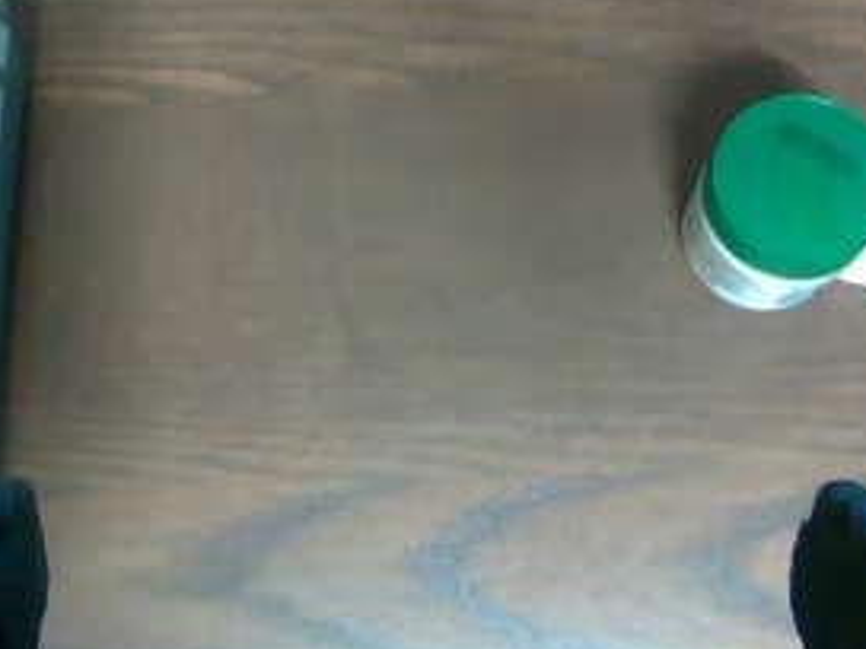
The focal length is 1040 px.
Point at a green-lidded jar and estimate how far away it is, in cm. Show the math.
Location: (791, 208)
Edge pixels: (724, 140), (848, 264)
Size in pixels = √((848 − 724)² + (264 − 140)²) = 175 px
Real size ≈ 6.1 cm
Depth = focal length × real size / size in pixels = 1040 × 6.1 / 175 = 36.3 cm
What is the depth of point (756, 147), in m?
0.374
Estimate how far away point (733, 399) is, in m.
0.434
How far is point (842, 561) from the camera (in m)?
0.086
